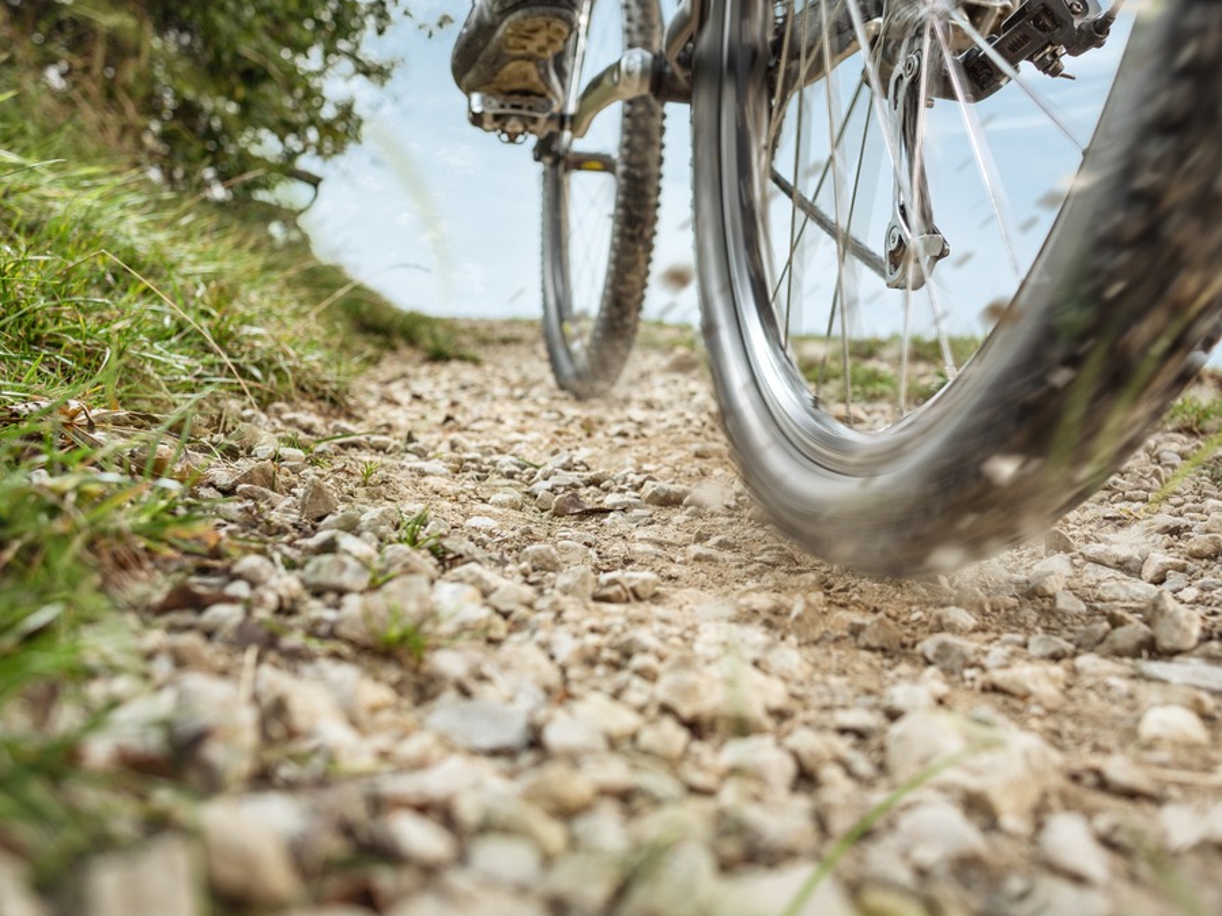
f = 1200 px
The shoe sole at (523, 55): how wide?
roughly 0.095 m
